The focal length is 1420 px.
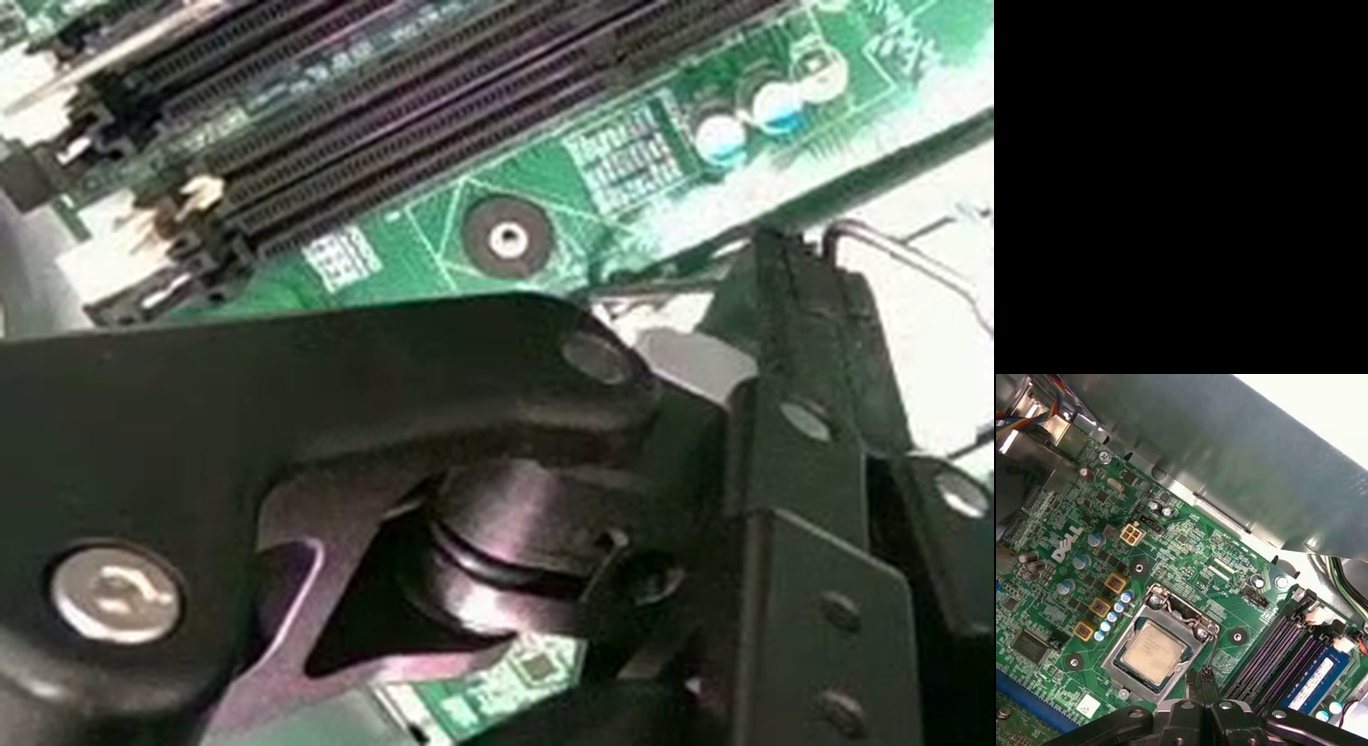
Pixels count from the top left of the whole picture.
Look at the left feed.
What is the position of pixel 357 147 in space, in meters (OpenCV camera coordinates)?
(-0.017, -0.027, 0.179)

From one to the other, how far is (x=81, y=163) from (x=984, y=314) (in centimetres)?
11.4

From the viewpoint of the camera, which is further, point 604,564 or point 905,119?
point 905,119

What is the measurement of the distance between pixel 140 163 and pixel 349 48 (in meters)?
0.029

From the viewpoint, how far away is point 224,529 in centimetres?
8.2

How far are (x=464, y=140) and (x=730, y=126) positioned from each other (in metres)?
0.033

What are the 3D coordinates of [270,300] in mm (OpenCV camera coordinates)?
(-29, -10, 194)

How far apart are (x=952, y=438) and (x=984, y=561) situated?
0.080 metres

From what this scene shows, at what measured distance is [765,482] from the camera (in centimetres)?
10.7

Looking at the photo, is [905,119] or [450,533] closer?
[450,533]

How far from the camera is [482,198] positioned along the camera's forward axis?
186 millimetres

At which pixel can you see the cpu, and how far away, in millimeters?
(977, 317), 184 millimeters

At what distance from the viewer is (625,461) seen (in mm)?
114

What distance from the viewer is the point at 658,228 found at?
18.6cm

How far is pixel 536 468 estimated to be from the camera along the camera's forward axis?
10.9 cm

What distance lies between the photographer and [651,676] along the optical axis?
0.323 feet

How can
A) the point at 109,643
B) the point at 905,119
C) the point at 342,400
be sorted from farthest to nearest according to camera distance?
the point at 905,119
the point at 342,400
the point at 109,643

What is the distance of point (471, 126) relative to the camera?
0.177 meters
